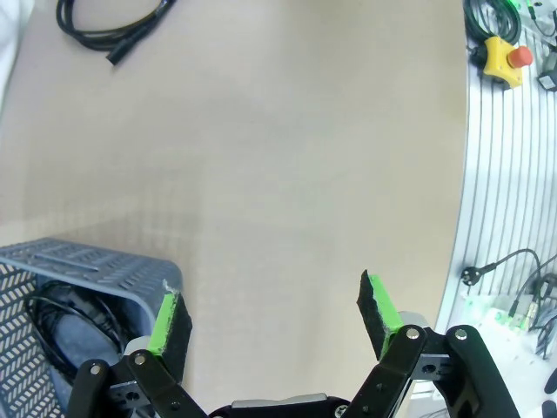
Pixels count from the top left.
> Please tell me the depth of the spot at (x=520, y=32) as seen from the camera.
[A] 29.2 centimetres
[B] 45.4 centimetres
B
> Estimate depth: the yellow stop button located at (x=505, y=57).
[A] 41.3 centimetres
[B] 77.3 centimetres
A
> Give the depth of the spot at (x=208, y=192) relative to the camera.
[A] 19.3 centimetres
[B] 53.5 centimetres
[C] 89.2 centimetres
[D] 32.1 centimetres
D
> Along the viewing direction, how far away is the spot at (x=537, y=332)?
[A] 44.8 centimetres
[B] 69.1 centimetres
A
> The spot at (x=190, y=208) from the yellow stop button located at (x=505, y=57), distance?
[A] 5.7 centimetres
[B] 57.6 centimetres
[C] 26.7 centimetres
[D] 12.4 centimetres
B
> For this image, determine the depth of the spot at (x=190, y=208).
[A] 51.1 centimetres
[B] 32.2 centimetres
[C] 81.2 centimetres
B
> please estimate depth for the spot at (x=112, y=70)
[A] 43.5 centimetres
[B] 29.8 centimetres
B
